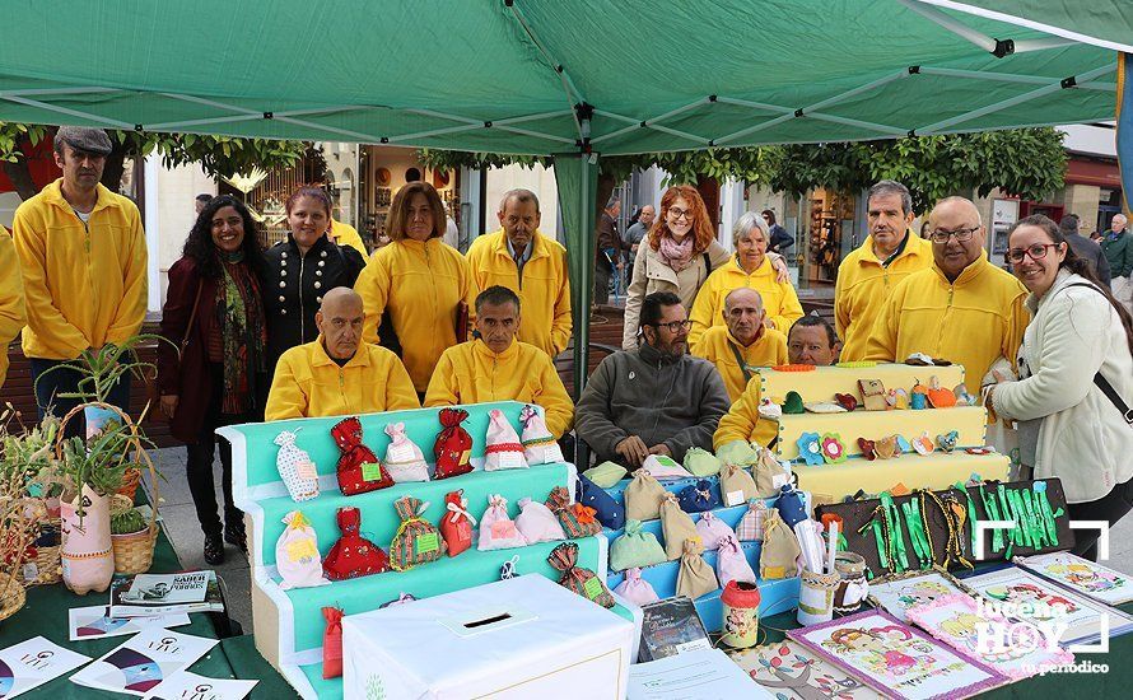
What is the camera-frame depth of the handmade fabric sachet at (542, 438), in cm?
233.8
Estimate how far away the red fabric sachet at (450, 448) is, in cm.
221.9
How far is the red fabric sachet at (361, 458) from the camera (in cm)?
207.2
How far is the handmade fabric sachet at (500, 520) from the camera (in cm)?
209.6
